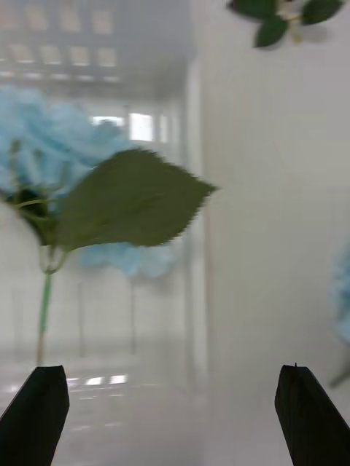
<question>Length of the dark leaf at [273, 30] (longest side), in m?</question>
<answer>0.040 m</answer>
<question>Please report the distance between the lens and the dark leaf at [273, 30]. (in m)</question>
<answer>0.318 m</answer>
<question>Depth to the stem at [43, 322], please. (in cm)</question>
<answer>27.7 cm</answer>
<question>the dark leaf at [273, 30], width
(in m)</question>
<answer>0.027 m</answer>
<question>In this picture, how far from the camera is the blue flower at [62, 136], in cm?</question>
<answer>27.1 cm</answer>
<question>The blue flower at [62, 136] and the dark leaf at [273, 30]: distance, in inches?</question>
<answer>10.3 in</answer>
